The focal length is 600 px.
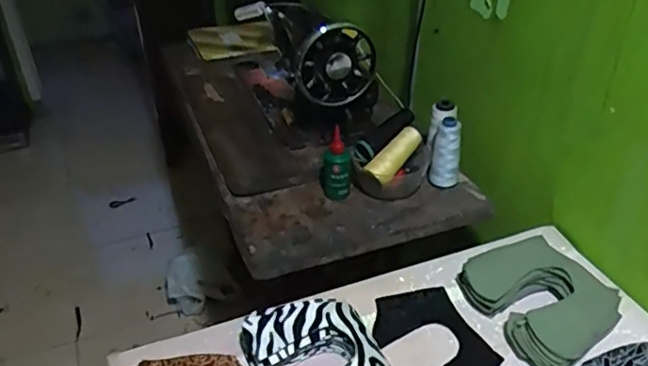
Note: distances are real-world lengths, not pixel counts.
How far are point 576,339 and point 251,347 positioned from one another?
1.184 feet

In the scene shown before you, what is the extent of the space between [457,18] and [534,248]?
0.415 m

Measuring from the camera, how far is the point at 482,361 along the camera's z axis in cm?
67.0

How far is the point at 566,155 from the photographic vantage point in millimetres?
781

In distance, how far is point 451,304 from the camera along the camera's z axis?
0.726m

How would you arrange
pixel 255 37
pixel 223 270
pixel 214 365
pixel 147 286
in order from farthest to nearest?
1. pixel 147 286
2. pixel 223 270
3. pixel 255 37
4. pixel 214 365

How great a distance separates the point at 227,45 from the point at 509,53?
2.281 feet

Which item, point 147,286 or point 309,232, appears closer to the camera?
point 309,232

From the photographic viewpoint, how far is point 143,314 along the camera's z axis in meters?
1.643

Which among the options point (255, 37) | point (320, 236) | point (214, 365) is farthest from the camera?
point (255, 37)

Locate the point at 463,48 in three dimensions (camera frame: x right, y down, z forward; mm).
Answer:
(224, -215, 952)

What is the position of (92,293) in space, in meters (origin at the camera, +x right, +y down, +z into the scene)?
(-0.676, 0.323, 1.739)

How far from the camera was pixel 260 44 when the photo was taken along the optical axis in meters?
1.332

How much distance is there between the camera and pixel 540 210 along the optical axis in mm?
836

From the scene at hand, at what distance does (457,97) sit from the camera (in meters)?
0.977

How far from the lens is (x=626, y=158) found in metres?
0.703

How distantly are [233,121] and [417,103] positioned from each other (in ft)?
1.099

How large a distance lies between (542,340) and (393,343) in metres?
0.165

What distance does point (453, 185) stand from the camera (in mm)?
936

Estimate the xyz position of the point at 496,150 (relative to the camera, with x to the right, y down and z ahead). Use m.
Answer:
(0.261, -0.049, 0.899)

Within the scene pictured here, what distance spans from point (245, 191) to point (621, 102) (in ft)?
1.771

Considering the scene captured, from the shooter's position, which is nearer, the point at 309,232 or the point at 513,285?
the point at 513,285

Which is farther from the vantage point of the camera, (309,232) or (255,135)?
(255,135)
